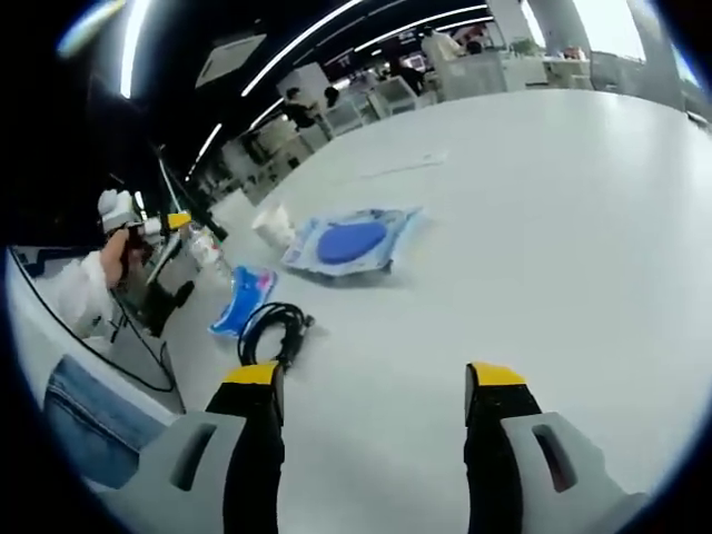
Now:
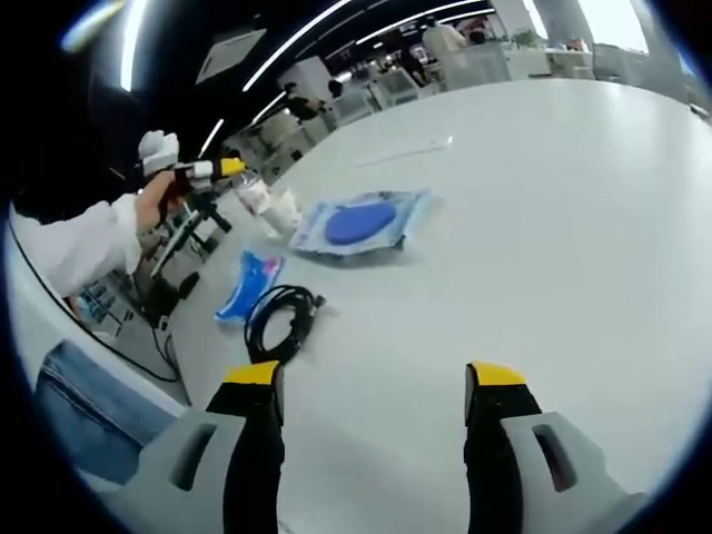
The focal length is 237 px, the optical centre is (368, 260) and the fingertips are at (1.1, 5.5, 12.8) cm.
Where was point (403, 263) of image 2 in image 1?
[394, 283]
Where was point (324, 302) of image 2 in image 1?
[313, 322]
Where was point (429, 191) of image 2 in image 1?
[421, 210]
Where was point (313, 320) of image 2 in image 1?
[303, 339]
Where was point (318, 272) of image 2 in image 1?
[310, 290]
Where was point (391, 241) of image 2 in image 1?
[379, 264]
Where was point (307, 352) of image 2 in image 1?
[299, 369]
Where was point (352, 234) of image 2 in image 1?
[342, 253]
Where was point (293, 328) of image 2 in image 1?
[283, 347]
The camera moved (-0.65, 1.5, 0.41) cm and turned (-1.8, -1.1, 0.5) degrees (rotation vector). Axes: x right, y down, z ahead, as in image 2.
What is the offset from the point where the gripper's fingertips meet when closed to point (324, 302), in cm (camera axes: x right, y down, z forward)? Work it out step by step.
Match in image 1: (313, 322)
Lens distortion: too large to triangulate
Estimated depth ≈ 23.4 cm
Right of the camera ≈ -4.4 cm
Down from the camera ≈ 4.3 cm
From the fingertips = (right, down, depth) − fingertips = (-4.4, 4.3, 23.4) − (1.1, 5.5, 12.8) = (-5.5, -1.2, 10.6) cm
Would the fingertips close on that exact spot? no
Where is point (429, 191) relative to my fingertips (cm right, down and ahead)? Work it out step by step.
Match in image 1: (421, 210)
Lens distortion: too large to triangulate
Estimated depth ≈ 25.6 cm
Right of the camera ≈ 7.1 cm
Down from the camera ≈ -7.8 cm
From the fingertips = (right, down, depth) − fingertips = (7.1, -7.8, 25.6) − (1.1, 5.5, 12.8) = (6.0, -13.3, 12.8) cm
Would the fingertips close on that exact spot? no
